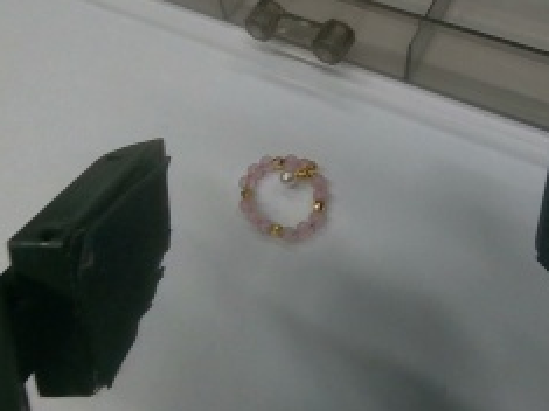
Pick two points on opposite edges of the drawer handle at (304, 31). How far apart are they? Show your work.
True span ≈ 3.5 cm
Edge pixels: (251, 13), (350, 48)
Span in the image = √((350 − 251)² + (48 − 13)²) = 105 px
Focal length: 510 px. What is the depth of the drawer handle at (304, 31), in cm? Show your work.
Distance from the camera = focal length × true span ÷ span in the image = 510 × 3.5 ÷ 105 = 17.0 cm
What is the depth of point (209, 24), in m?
0.191
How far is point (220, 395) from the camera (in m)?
0.120
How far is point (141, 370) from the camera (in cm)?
12.5
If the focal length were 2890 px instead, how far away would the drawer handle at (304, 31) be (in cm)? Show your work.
Distance from the camera = focal length × true span ÷ span in the image = 2890 × 3.5 ÷ 105 = 96.3 cm
